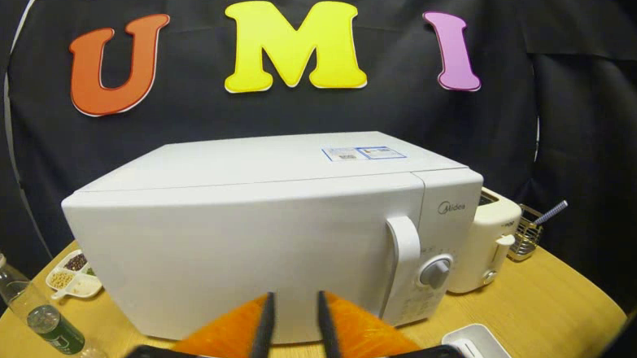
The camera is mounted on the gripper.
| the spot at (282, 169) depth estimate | 217 mm. |
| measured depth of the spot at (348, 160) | 243 mm. |
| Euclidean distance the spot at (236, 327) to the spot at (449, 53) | 804 mm. |
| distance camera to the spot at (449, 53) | 592 mm. |
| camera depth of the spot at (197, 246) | 173 mm. |
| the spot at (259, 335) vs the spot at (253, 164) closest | The spot at (259, 335). |
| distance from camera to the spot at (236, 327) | 98 mm. |
